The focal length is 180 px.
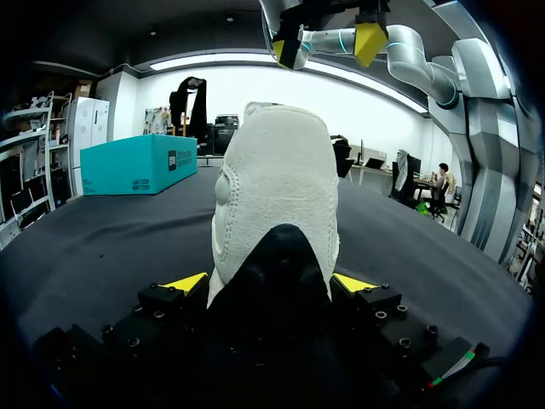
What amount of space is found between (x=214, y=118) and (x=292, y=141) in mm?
3289

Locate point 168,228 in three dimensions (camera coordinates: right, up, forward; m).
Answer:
(-0.137, -0.027, 0.210)

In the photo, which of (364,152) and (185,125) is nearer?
(185,125)

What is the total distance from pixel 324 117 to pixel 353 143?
31.15 inches

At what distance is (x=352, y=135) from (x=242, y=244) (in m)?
3.728

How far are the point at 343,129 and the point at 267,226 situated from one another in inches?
143.22

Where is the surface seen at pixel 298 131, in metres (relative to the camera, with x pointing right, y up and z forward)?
(0.013, 0.037, 0.080)

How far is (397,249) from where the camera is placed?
0.631ft

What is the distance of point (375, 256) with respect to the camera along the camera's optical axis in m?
0.179

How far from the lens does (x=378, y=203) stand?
41.4cm

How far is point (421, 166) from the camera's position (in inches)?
134.26

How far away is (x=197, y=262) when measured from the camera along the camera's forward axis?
0.503ft

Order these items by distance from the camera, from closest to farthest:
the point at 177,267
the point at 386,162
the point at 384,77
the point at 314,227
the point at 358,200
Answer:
the point at 314,227, the point at 177,267, the point at 358,200, the point at 384,77, the point at 386,162

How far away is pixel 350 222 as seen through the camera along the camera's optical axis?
275mm

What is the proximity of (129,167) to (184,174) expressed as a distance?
0.734 ft

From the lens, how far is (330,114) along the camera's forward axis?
115.94 inches

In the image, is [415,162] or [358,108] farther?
[415,162]

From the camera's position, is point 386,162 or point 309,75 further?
point 386,162

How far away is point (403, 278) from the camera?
5.36 inches

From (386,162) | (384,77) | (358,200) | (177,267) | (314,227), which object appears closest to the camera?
(314,227)

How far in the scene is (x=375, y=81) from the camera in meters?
2.381

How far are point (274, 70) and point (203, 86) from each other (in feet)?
4.925

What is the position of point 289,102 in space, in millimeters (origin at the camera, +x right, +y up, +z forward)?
(321, 1904, 2828)
